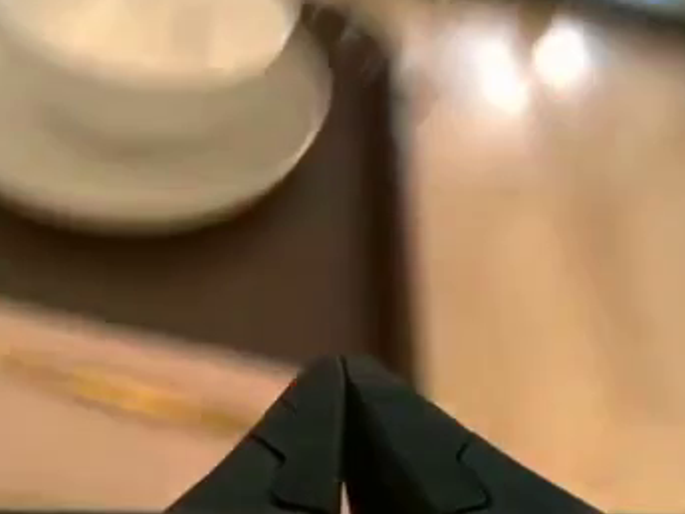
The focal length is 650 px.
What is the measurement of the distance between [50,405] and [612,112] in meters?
0.490

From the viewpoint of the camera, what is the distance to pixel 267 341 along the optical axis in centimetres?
30.0

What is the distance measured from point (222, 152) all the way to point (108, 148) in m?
0.061

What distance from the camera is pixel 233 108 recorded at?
1.029 ft

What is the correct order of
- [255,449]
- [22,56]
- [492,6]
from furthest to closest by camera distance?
[492,6] > [22,56] > [255,449]

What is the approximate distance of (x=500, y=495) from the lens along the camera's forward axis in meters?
0.064

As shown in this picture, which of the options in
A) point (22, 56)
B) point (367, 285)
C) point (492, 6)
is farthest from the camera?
point (492, 6)

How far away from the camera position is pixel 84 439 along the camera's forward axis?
0.784 feet

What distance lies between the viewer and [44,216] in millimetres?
306

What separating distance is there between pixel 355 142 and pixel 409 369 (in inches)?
6.94

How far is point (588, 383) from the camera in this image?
13.66 inches

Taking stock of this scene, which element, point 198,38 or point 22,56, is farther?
point 198,38

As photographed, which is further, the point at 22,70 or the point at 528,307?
the point at 528,307

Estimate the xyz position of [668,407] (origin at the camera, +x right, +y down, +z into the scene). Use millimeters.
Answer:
(168, 79, 353)

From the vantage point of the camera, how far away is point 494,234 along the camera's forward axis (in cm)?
40.5

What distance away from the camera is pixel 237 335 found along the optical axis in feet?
0.976

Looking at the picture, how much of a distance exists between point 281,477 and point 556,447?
279 mm

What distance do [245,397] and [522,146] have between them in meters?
0.302

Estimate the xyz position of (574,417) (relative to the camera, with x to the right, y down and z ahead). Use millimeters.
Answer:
(113, 79, 329)

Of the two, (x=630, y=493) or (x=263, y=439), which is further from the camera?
(x=630, y=493)

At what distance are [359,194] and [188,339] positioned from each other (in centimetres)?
15.1

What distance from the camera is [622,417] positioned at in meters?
0.339

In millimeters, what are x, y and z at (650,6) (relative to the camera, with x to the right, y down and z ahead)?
(301, -247, 679)
